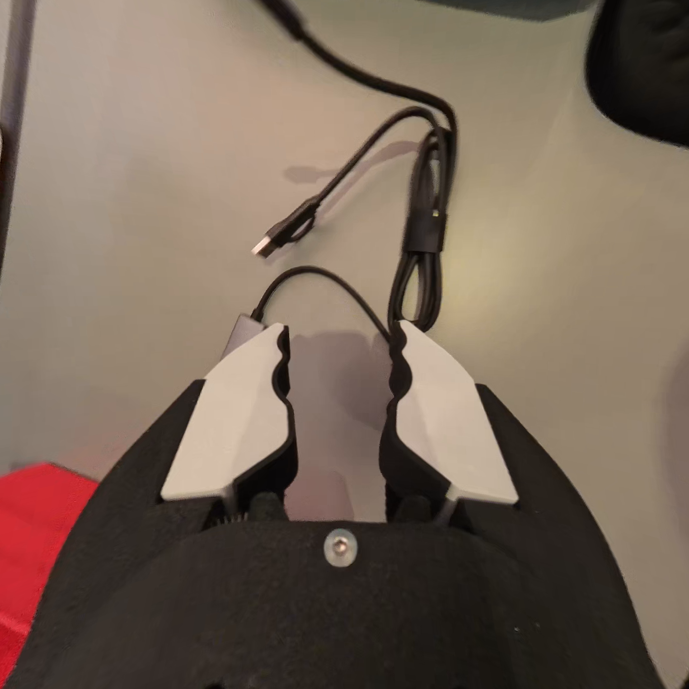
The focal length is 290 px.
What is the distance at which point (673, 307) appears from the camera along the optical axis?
170 millimetres

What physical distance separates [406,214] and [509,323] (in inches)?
3.83

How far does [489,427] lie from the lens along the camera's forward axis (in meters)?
0.08

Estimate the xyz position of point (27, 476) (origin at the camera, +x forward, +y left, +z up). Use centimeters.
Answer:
(23.0, 25.2, -10.5)

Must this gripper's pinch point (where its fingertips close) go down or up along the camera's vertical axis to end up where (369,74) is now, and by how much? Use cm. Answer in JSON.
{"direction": "up", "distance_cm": 16.4}

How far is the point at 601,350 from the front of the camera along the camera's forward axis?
17.8 cm

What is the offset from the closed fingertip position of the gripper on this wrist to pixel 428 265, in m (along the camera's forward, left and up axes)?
(0.030, -0.052, 0.039)

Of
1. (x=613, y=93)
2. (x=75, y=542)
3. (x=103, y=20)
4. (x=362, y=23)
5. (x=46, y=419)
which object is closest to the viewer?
(x=75, y=542)

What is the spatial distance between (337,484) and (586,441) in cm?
16.8

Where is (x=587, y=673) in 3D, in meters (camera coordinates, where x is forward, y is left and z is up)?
(0.038, -0.032, -0.043)

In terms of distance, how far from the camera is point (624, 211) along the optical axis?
17.0cm

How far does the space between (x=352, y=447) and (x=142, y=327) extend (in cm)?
19.0

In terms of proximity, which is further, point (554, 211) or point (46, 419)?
point (46, 419)

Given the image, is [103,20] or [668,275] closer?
[668,275]

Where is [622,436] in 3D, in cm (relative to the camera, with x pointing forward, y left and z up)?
(18.0, -17.3, -5.7)

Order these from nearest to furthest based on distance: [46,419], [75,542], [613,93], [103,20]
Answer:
[75,542]
[613,93]
[103,20]
[46,419]

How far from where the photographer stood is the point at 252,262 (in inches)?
8.28

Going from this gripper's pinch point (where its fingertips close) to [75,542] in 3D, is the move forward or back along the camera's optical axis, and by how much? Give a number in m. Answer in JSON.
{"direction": "back", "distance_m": 0.091}

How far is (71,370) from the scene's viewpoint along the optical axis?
244 millimetres

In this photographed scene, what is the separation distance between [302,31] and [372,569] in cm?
16.4

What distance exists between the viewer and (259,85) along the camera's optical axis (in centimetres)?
19.9

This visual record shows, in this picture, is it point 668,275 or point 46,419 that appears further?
point 46,419

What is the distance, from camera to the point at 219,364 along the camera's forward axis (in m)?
0.10

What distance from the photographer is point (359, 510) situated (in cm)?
21.3

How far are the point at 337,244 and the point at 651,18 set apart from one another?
0.19 meters

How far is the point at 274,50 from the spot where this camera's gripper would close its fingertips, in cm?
20.2

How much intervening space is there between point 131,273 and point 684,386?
38.3 centimetres
